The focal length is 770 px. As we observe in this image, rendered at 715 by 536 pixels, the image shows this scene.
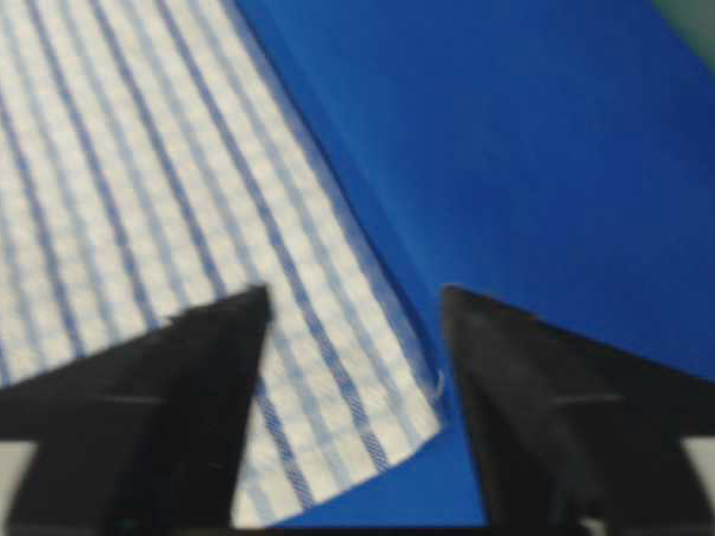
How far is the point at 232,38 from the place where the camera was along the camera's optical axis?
0.347 meters

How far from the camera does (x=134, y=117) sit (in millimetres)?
329

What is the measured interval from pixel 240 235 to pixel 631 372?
0.725 feet

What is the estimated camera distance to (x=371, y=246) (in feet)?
0.979

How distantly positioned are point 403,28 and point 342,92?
4.5cm

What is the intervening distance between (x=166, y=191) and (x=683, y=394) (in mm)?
254

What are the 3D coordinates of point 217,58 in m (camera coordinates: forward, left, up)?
(0.343, 0.063, 0.094)

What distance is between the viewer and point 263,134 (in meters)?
0.322

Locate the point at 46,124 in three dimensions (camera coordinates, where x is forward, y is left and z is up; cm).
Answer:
(32.9, 13.4, 6.2)

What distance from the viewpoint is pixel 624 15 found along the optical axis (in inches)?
13.61

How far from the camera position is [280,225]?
30.2 cm

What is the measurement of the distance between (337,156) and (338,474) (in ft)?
0.425

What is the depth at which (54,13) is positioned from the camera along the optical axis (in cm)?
35.9

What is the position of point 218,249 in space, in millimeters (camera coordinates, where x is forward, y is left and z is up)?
(298, 54, 7)

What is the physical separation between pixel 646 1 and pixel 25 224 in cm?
28.7

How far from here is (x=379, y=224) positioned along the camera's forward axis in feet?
0.990

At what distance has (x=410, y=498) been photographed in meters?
0.256

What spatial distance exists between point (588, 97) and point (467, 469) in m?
0.167
